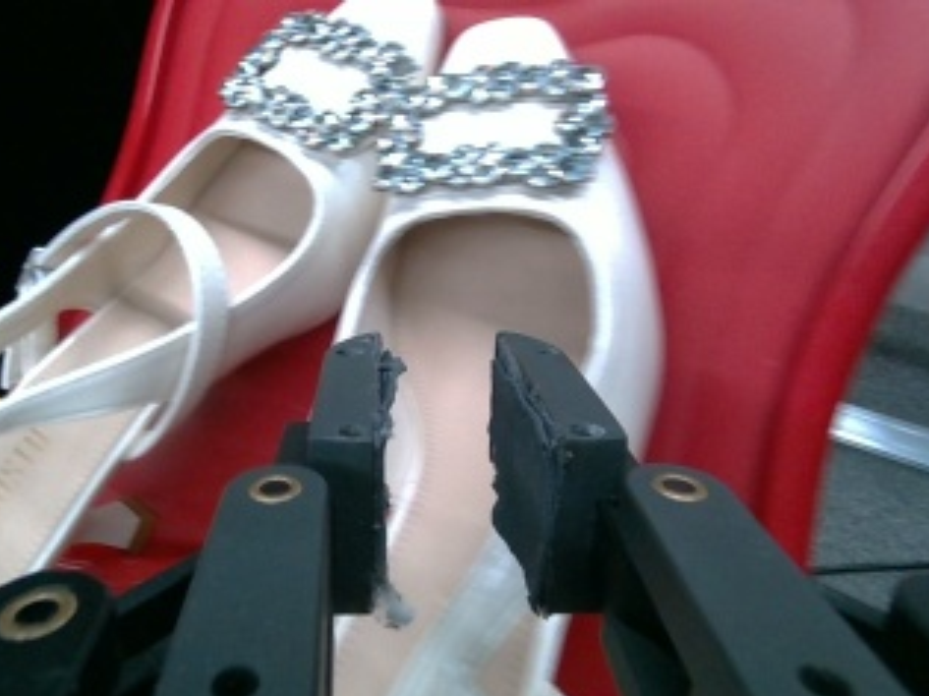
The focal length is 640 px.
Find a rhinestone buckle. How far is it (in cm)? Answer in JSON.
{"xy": [564, 84], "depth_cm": 17.2}
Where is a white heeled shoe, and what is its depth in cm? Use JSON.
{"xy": [508, 243], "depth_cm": 18.5}
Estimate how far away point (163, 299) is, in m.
0.206
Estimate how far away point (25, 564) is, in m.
0.174
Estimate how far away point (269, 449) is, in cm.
22.5
